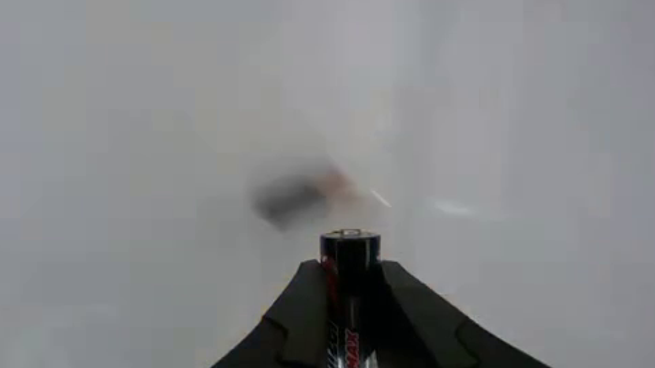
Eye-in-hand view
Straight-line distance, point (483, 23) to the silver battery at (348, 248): 20.6 centimetres.
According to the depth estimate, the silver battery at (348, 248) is 9.3 centimetres from the camera.
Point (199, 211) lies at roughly 23.8 centimetres from the camera.
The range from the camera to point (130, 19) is 23.4 centimetres.
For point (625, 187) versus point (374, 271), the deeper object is point (625, 187).
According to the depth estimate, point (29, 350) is 22.9 centimetres from the camera.
